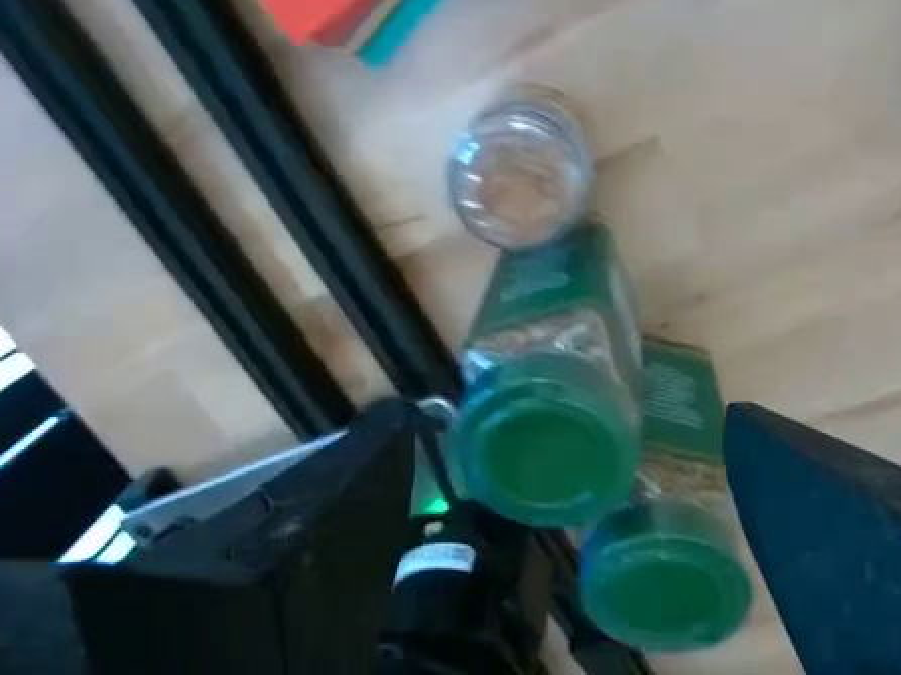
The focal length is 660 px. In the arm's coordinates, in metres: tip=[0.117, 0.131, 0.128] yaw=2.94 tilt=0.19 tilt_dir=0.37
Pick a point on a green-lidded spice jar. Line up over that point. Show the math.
Green-lidded spice jar: at (547, 444)
Spot straight below the gripper: (596, 207)
Gap right in the picture: about -0.006 m
Gap up in the picture: about -0.027 m
Picture right, in the arm's axes = (cos(yaw), sin(yaw)) = (cos(2.94), sin(2.94)) = (-0.980, 0.200)
Picture up, in the arm's axes = (-sin(yaw), cos(yaw)) = (-0.200, -0.980)
Move = gap right * picture right + gap up * picture up = -0.006 * (-0.980, 0.200) + (-0.027) * (-0.200, -0.980) = (0.011, 0.025) m
New position = tip + move = (0.117, 0.131) + (0.011, 0.025) = (0.128, 0.156) m
Distance to move = sqrt(0.011^2 + 0.025^2) = 0.027 m
Lined up before moving (within 0.02 m)? 0.027 >= 0.02, so no
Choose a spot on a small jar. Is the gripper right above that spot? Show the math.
Small jar: at (521, 170)
Spot straight below the gripper: (596, 207)
Gap right in the picture: about -0.020 m
Gap up in the picture: about 0.023 m
Picture right, in the arm's axes = (cos(yaw), sin(yaw)) = (cos(2.94), sin(2.94)) = (-0.980, 0.200)
Picture up, in the arm's axes = (-sin(yaw), cos(yaw)) = (-0.200, -0.980)
Move = gap right * picture right + gap up * picture up = -0.020 * (-0.980, 0.200) + 0.023 * (-0.200, -0.980) = (0.015, -0.027) m
New position = tip + move = (0.117, 0.131) + (0.015, -0.027) = (0.132, 0.104) m
Distance to move = sqrt(0.015^2 + (-0.027)^2) = 0.031 m
Lined up (within 0.02 m)? 0.031 >= 0.02, so no
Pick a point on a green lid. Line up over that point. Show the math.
Green lid: at (664, 575)
Spot straight below the gripper: (596, 207)
Gap right in the picture: about 0.025 m
Gap up in the picture: about -0.065 m
Picture right, in the arm's axes = (cos(yaw), sin(yaw)) = (cos(2.94), sin(2.94)) = (-0.980, 0.200)
Picture up, in the arm's axes = (-sin(yaw), cos(yaw)) = (-0.200, -0.980)
Move = gap right * picture right + gap up * picture up = 0.025 * (-0.980, 0.200) + (-0.065) * (-0.200, -0.980) = (-0.011, 0.069) m
New position = tip + move = (0.117, 0.131) + (-0.011, 0.069) = (0.106, 0.200) m
Distance to move = sqrt((-0.011)^2 + 0.069^2) = 0.070 m
Lined up before moving (within 0.02 m)? 0.070 >= 0.02, so no
